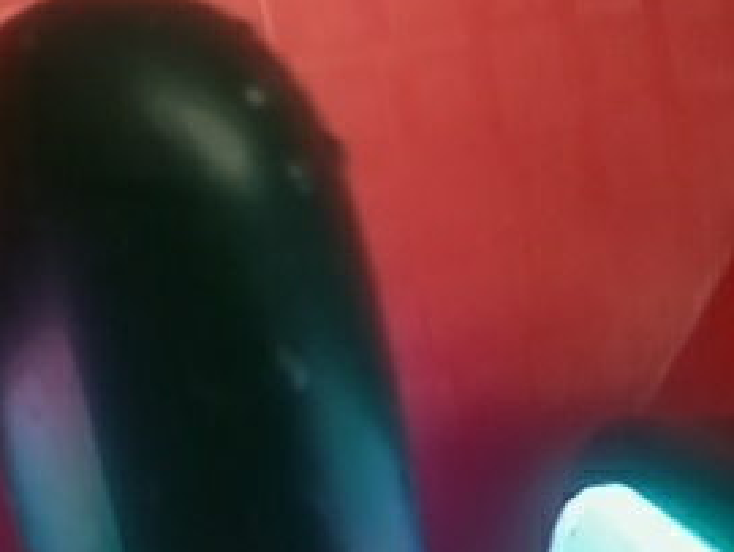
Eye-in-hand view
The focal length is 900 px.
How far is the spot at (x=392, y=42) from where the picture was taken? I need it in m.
0.087 m
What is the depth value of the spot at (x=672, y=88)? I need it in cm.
9.9 cm
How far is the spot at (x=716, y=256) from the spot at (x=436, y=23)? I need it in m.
0.040 m
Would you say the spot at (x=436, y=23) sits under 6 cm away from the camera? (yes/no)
No
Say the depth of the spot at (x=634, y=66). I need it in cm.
9.7 cm
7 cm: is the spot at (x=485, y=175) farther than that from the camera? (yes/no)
Yes
